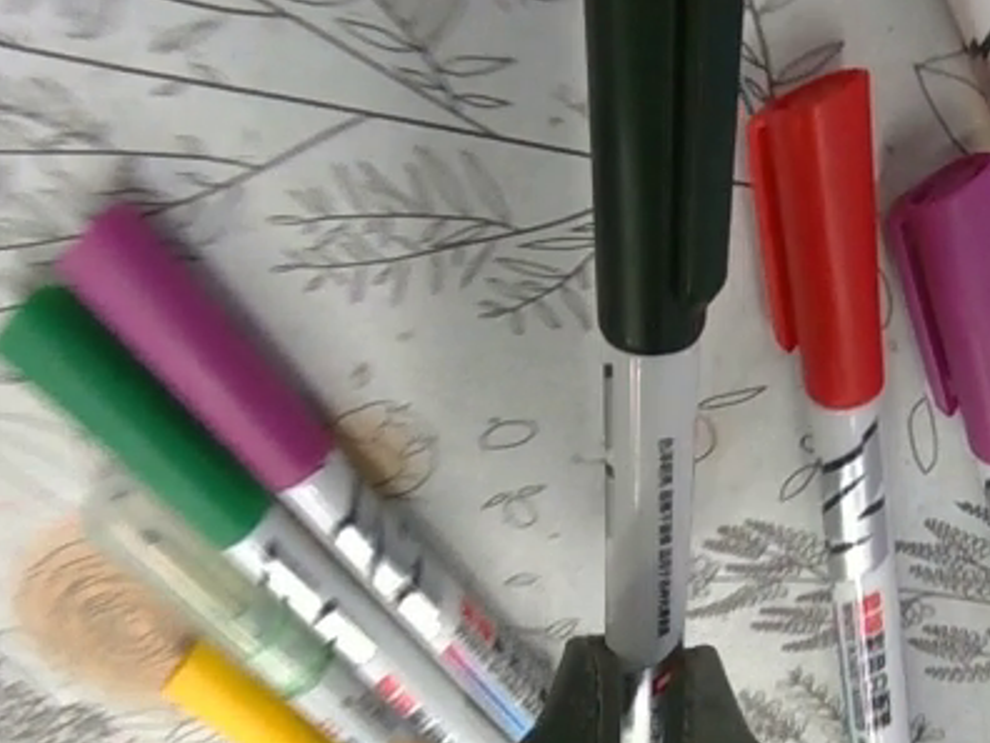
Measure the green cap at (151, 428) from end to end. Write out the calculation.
Physical size: about 4.1 cm
Opposite edges: (17, 309), (257, 522)
Size in pixels = sqrt((257 - 17)^2 + (522 - 309)^2) = 321 px
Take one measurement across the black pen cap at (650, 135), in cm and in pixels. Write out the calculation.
Physical size: about 1.2 cm
Opposite edges: (591, 135), (733, 135)
Size in pixels = 733 - 591 = 142 px
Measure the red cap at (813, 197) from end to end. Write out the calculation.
Physical size: about 4.1 cm
Opposite edges: (807, 83), (826, 407)
Size in pixels = sqrt((826 - 807)^2 + (407 - 83)^2) = 325 px
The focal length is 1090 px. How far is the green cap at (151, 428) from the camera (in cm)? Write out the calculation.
Distance = focal length * physical size / size in pixels = 1090 * 4.1 / 321 = 13.9 cm
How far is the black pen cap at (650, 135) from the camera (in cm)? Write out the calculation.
Distance = focal length * physical size / size in pixels = 1090 * 1.2 / 142 = 9.2 cm
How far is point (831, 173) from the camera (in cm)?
12.5
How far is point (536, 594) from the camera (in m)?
0.177
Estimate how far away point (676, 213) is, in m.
0.096
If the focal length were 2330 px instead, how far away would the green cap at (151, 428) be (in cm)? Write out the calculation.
Distance = focal length * physical size / size in pixels = 2330 * 4.1 / 321 = 29.8 cm
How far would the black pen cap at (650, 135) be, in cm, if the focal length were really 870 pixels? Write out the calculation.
Distance = focal length * physical size / size in pixels = 870 * 1.2 / 142 = 7.4 cm
